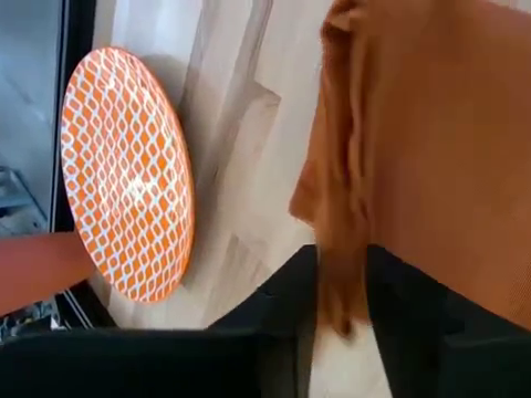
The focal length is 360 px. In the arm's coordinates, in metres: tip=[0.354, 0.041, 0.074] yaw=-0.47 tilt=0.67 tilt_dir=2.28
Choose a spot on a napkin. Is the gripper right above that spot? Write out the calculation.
Napkin: at (340, 290)
Going straight down, the gripper lands at: (350, 257)
Offset right in the picture ≈ -0.001 m
Offset up in the picture ≈ -0.011 m
Picture right, in the arm's axes = (cos(yaw), sin(yaw)) = (cos(-0.47), sin(-0.47)) = (0.892, -0.453)
Picture up, in the arm's axes = (-sin(yaw), cos(yaw)) = (0.453, 0.892)
Move = offset right * picture right + offset up * picture up = -0.001 * (0.892, -0.453) + (-0.011) * (0.453, 0.892) = (-0.006, -0.009) m
New position = tip + move = (0.354, 0.041) + (-0.006, -0.009) = (0.348, 0.032) m
Distance to move = sqrt((-0.006)^2 + (-0.009)^2) = 0.011 m
Lined up (within 0.02 m)? 0.011 < 0.02, so yes
